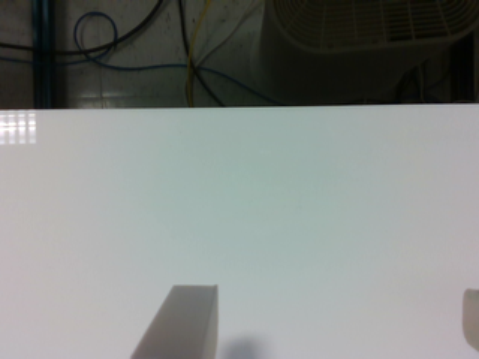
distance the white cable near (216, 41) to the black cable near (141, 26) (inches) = 8.2
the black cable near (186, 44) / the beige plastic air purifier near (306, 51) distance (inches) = 21.0
